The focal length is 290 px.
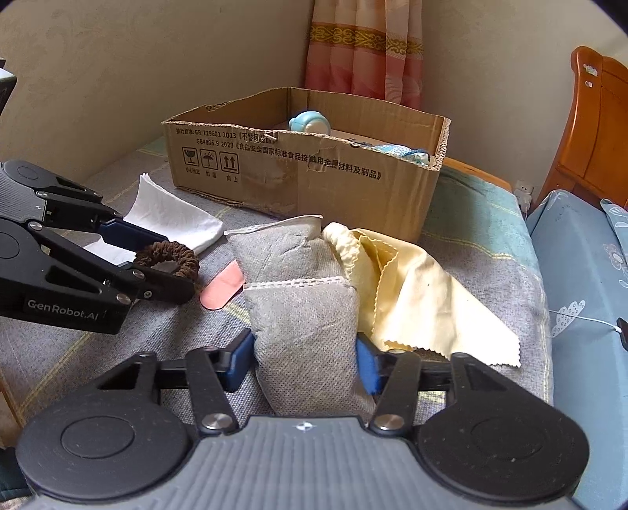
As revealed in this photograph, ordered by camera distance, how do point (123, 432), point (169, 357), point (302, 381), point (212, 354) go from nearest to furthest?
1. point (123, 432)
2. point (212, 354)
3. point (302, 381)
4. point (169, 357)

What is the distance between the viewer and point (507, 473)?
0.110 feet

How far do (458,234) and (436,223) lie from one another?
0.024 m

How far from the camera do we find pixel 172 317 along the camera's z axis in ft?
0.578

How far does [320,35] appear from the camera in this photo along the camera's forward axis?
0.657m

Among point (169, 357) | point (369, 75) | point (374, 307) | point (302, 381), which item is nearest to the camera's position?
point (302, 381)

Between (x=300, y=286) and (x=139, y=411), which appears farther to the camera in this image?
(x=300, y=286)

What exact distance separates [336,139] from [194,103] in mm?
440

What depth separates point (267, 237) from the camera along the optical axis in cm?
18.9

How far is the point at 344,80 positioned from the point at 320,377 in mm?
849

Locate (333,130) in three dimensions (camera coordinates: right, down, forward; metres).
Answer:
(0.043, -0.215, 0.415)

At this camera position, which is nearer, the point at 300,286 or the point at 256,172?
the point at 300,286

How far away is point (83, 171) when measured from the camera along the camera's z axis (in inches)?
12.78

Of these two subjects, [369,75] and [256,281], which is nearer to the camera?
[256,281]

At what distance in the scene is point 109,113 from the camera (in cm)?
32.4

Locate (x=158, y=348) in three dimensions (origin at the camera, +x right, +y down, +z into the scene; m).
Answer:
(-0.089, 0.048, 0.159)

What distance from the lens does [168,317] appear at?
17.6 centimetres

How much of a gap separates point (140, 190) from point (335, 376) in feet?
0.742

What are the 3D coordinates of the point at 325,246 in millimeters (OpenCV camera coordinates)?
(13, -15, 192)

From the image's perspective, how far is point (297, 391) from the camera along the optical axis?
0.133m

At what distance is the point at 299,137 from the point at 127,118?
1.173ft

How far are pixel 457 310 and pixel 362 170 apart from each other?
0.115 meters

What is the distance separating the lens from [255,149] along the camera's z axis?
8.49 inches
